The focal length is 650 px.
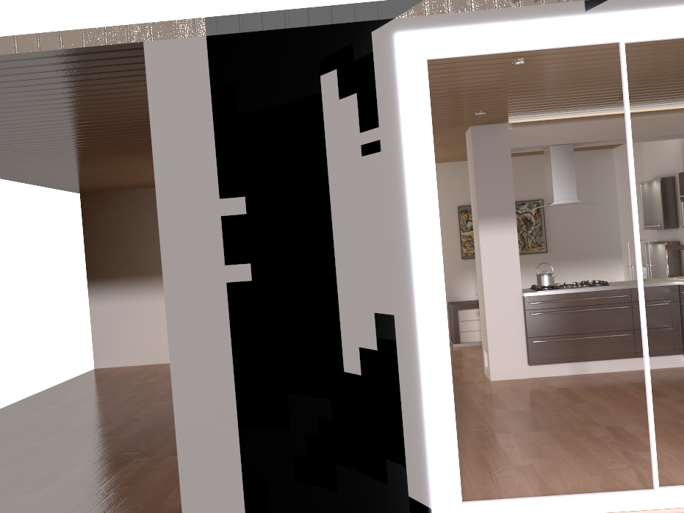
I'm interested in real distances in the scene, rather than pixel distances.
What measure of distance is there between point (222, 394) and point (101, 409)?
13.6ft

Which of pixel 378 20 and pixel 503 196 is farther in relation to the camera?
pixel 503 196

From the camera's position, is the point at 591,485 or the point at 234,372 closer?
the point at 234,372

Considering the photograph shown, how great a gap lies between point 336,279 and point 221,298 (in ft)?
2.06

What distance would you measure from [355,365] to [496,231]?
380 centimetres

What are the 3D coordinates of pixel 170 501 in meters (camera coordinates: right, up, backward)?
(-1.08, -1.55, -4.15)

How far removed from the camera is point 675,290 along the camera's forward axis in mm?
6673

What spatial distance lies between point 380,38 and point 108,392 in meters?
6.23

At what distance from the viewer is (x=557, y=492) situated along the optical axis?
12.3 feet

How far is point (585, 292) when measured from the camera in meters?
6.73

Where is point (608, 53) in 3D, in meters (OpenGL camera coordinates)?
(1.83, 1.40, -4.44)

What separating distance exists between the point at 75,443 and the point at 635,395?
498cm

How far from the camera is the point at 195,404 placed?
11.6 ft

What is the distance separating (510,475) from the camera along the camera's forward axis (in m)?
4.09

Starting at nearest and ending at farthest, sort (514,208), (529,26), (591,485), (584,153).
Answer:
(529,26) < (591,485) < (514,208) < (584,153)

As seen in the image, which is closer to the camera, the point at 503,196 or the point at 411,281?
the point at 411,281

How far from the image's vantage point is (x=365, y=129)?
3.46 m

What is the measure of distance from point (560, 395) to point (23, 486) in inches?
177

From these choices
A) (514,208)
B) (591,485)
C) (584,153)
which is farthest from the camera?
(584,153)

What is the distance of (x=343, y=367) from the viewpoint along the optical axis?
137 inches

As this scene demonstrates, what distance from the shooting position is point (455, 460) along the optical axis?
11.4ft

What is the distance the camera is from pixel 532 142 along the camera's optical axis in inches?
268

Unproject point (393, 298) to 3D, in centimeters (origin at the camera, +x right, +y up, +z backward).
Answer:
(27, -22, -347)
